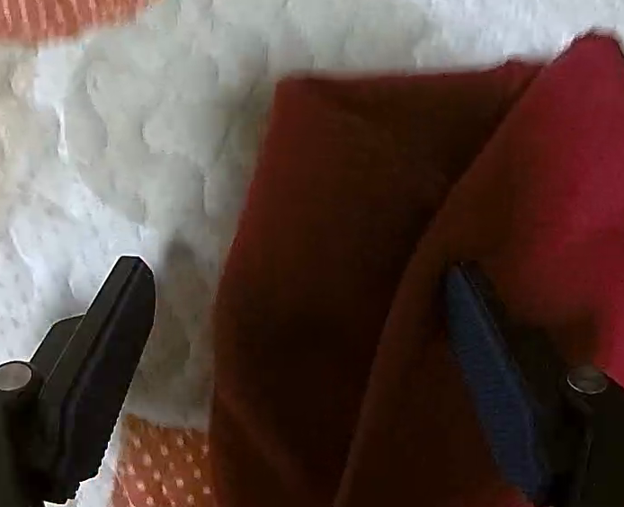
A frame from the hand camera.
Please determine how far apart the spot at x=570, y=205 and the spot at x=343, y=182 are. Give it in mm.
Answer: about 61 millimeters
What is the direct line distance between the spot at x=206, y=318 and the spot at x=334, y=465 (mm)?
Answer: about 53 millimeters
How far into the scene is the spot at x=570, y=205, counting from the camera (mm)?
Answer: about 134 millimeters
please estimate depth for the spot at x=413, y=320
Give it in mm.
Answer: about 126 millimeters
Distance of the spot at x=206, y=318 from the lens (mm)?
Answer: about 151 millimeters
